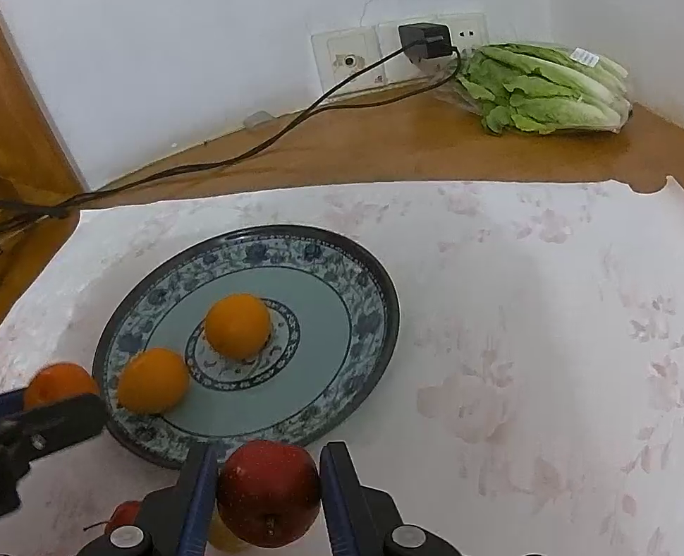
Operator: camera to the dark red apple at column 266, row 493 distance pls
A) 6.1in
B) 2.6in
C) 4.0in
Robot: C)
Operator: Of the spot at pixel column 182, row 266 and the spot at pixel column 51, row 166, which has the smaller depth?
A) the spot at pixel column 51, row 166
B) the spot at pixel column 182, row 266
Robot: B)
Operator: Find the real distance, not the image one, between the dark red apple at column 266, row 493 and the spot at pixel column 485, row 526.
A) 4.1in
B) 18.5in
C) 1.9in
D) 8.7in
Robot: A)
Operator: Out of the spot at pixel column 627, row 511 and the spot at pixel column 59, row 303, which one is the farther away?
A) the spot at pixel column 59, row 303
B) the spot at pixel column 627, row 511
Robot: A)
